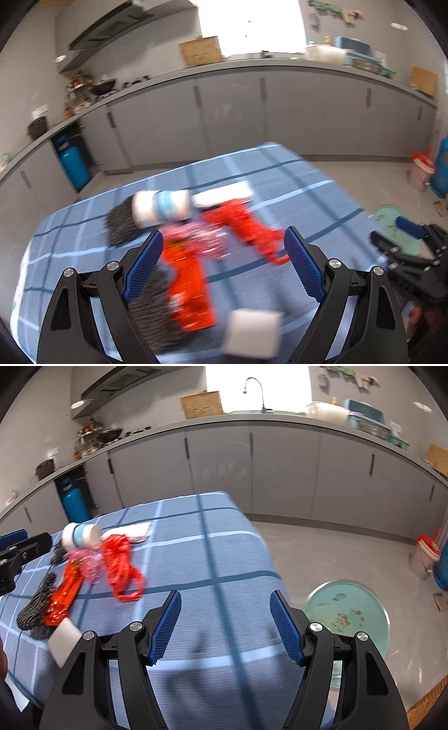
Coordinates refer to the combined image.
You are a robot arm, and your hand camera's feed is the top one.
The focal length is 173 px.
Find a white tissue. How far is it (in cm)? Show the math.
Pixel: (224, 193)
Edges: (192, 200), (251, 190)
Size in pixels = sqrt((251 - 192)^2 + (200 - 190)^2) = 60 px
Real size ≈ 11.7 cm
Depth = focal length * real size / size in pixels = 173 * 11.7 / 60 = 33.7 cm
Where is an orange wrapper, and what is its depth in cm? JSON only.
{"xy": [190, 288], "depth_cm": 19.6}
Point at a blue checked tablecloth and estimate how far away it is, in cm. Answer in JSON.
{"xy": [294, 184], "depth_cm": 35.0}
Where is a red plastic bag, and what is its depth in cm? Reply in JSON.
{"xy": [246, 227], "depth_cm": 25.1}
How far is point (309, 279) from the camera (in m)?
0.068
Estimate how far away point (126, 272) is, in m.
0.064
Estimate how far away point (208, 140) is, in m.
1.268
